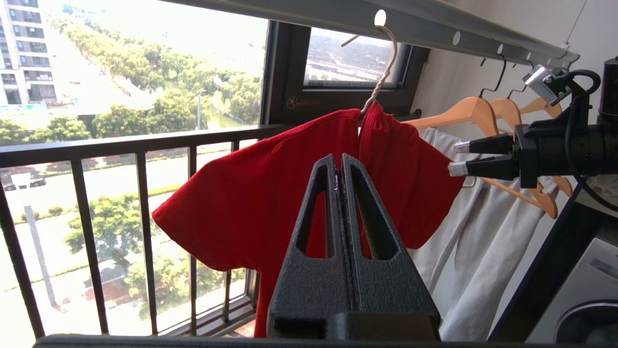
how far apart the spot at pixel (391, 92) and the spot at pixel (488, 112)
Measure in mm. About 806 millimetres, straight-line.
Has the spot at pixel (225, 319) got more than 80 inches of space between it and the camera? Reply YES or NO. NO.
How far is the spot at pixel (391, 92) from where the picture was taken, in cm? 138.7 centimetres.
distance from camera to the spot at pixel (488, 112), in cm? About 62.0 centimetres from the camera.
